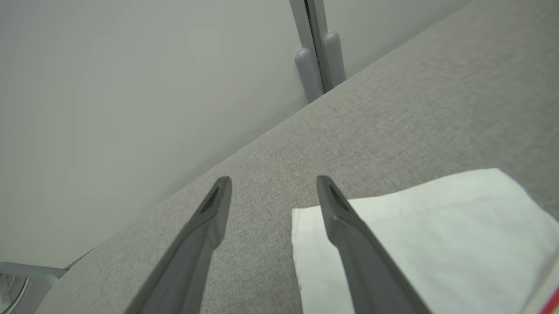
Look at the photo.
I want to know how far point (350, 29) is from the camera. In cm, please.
48.3 centimetres.

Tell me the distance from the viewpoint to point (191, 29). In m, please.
0.353 metres.

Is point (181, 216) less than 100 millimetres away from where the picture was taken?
No.

